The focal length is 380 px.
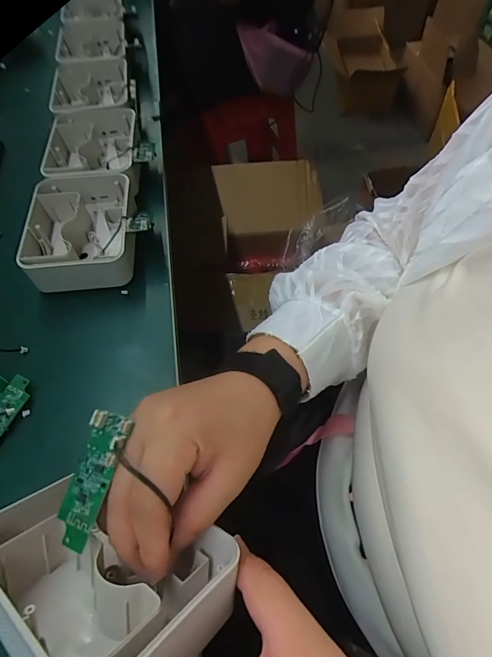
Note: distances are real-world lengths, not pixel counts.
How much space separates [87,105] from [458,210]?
0.470m

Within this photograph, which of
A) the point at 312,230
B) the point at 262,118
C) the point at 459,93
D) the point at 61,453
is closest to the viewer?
the point at 61,453

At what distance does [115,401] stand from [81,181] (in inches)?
9.74

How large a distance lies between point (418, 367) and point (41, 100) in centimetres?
63.6

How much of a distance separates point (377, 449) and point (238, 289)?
51.0cm

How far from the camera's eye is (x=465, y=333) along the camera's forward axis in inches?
7.81

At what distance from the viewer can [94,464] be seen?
20.9 cm

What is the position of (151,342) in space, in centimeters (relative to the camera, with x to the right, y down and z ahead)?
(-8.8, 1.3, 35.4)

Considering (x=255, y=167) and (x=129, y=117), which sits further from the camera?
(x=255, y=167)

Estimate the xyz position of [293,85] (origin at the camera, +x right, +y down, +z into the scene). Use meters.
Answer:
(0.129, -0.655, 1.030)

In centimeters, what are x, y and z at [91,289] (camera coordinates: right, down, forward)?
(-15.3, -3.9, 37.7)

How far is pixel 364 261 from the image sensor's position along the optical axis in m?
0.324

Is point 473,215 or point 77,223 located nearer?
point 473,215

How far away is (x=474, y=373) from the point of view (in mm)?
191

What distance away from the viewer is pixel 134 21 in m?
0.623

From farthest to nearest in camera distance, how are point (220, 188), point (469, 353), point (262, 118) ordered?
point (262, 118) > point (220, 188) > point (469, 353)

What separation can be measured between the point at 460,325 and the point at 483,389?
3.4 centimetres

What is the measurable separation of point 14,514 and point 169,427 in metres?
0.118

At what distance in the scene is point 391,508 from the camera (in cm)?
25.3

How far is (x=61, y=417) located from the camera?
0.319 metres

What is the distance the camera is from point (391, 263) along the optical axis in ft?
1.052

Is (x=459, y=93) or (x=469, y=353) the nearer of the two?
(x=469, y=353)

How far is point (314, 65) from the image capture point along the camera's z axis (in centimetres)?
99.2
